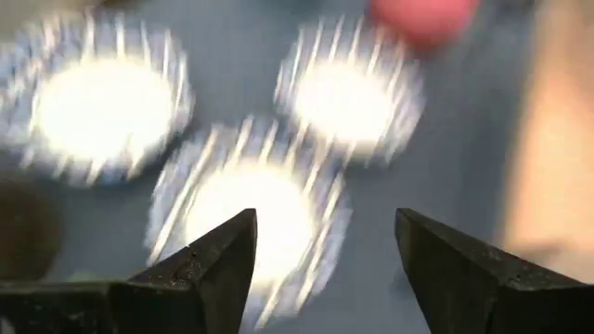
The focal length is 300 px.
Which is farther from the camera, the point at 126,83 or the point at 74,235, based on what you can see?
the point at 126,83

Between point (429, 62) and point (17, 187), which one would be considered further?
point (429, 62)

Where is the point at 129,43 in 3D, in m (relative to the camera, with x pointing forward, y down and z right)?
(0.376, -0.161, -0.215)

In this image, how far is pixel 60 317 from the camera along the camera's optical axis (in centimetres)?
3.5

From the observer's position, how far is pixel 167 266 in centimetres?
6.4

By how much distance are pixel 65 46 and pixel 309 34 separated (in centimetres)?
30.9

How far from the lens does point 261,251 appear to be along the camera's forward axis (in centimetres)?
32.3

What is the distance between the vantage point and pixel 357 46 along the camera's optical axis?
1.458 feet

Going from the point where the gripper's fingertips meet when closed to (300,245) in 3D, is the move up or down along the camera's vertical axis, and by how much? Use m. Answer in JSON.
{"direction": "down", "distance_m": 0.064}

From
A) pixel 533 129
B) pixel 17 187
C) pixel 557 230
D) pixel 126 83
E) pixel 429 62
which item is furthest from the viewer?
pixel 429 62

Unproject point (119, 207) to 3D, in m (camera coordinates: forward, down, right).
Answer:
(0.311, 0.039, -0.189)

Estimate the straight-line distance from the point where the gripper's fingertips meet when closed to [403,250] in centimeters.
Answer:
2.7

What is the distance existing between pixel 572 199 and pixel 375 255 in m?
0.188

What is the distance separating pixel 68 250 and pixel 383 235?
13.10 inches

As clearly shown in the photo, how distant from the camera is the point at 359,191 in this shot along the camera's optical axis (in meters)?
0.373

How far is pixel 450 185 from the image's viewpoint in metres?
0.401

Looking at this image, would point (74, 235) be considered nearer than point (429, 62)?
Yes

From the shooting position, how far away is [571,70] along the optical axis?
0.302 metres

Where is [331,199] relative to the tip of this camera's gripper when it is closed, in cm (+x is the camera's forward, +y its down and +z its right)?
(25.1, 1.7, 2.8)

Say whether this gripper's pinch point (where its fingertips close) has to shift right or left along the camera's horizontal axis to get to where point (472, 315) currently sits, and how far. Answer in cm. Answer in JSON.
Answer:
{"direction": "right", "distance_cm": 2.8}

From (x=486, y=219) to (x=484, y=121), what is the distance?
15.2cm

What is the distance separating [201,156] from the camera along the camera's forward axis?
1.139 ft

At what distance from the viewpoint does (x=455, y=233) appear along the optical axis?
82 millimetres

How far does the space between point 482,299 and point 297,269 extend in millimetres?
276

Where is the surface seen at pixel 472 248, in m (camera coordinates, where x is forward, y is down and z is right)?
(0.073, 0.019, 0.043)

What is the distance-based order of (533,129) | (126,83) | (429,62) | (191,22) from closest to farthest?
1. (533,129)
2. (126,83)
3. (191,22)
4. (429,62)

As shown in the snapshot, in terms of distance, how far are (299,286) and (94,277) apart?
0.660 feet
